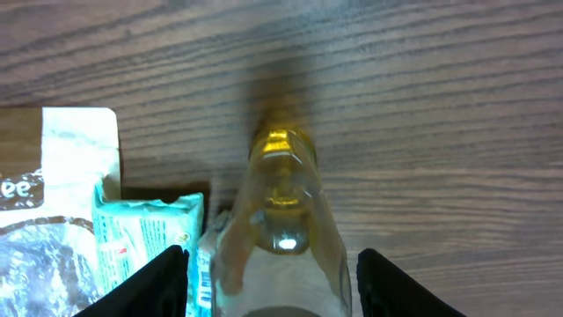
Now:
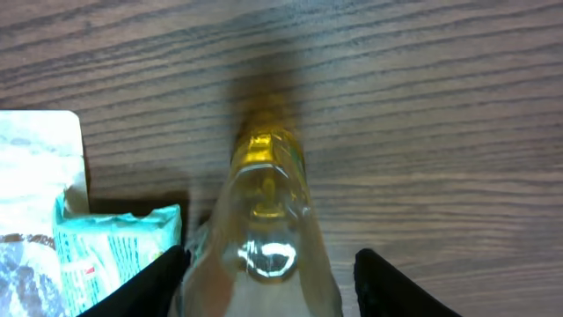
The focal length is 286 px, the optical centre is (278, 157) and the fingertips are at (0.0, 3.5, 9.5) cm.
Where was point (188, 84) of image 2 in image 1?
[212, 85]
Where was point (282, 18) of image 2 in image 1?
[298, 27]
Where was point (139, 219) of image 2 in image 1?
[167, 205]
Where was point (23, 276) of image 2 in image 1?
[64, 254]
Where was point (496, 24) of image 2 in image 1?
[493, 31]
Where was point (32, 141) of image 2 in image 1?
[76, 134]
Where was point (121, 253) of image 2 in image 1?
[151, 235]
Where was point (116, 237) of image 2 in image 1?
[147, 220]
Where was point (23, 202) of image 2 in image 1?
[66, 188]
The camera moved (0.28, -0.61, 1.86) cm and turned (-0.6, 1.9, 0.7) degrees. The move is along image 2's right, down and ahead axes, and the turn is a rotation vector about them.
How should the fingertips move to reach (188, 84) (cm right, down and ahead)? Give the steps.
Same point in image 1: (212, 85)
Lens distortion: small
Without the rotation = (212, 85) rotated by (0.6, -1.9, -0.7) degrees = (201, 82)
Parallax in x = 201 - 188 = 13 px
Pixels from centre = 201 - 278 = -77 px
Depth = (focal length * move right - pixels from centre * move ahead) / parallax = (286 * 0.28 - (-77) * 1.86) / 13 = (80.08 - (-143.22)) / 13 = 223.3 / 13 = 17.2 cm
Right of the camera = (x - centre x) * depth / focal length = (188 - 278) * 17.2 / 286 = -5.4 cm
Down from the camera = (y - centre y) * depth / focal length = (84 - 157) * 17.2 / 286 = -4.4 cm
Offset = (right, down, depth) - fingertips = (-5.4, -4.4, 17.2) - (0.0, 3.5, 9.5) = (-5.4, -7.9, 7.7) cm
Would the fingertips close on that exact spot? no
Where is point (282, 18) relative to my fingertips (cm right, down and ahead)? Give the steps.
Same point in image 1: (298, 27)
Lens distortion: small
Without the rotation = (298, 27) rotated by (0.6, -1.9, -0.7) degrees = (287, 23)
Parallax in x = 287 - 282 = 5 px, too small to triangulate
Depth by eye ≈ 15.6 cm
Right of the camera = (x - centre x) * depth / focal length = (282 - 278) * 15.6 / 286 = 0.2 cm
Down from the camera = (y - centre y) * depth / focal length = (18 - 157) * 15.6 / 286 = -7.6 cm
Offset = (right, down, depth) - fingertips = (0.2, -7.6, 15.6) - (0.0, 3.5, 9.5) = (0.2, -11.1, 6.1) cm
Would the fingertips close on that exact spot? no
